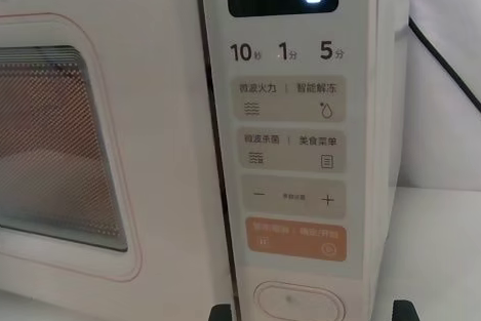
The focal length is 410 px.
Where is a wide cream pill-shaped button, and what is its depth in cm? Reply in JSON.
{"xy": [298, 303], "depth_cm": 24.8}
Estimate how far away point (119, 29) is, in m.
0.206
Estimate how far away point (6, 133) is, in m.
0.279
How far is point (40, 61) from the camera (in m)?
0.240
